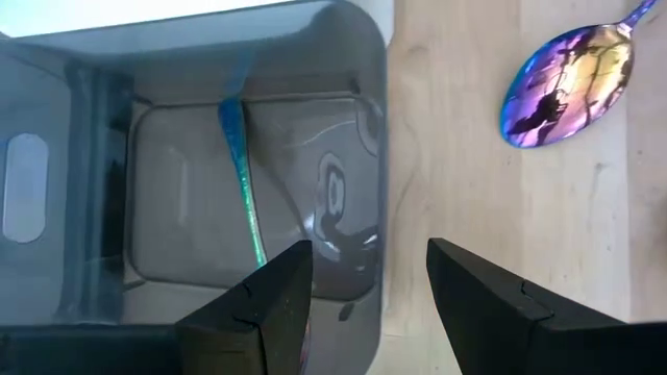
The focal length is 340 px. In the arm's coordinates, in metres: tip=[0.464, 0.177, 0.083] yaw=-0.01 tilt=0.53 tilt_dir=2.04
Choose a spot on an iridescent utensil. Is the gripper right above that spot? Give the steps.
Iridescent utensil: at (242, 178)
Where the gripper would land: (393, 240)
Offset right in the image ~ -0.090 m
Offset up in the image ~ 0.038 m
Image right, in the arm's axes = (cos(yaw), sin(yaw)) = (cos(-0.01), sin(-0.01)) = (1.000, -0.010)
Image up, in the arm's axes = (-sin(yaw), cos(yaw)) = (0.010, 1.000)
Move = offset right * image right + offset up * image up = -0.090 * (1.000, -0.010) + 0.038 * (0.010, 1.000) = (-0.090, 0.039) m
New position = tip + move = (0.464, 0.177) + (-0.090, 0.039) = (0.374, 0.216) m
Distance to move = sqrt((-0.090)**2 + 0.039**2) = 0.098 m
Lined up (within 0.02 m)? 0.098 >= 0.02, so no
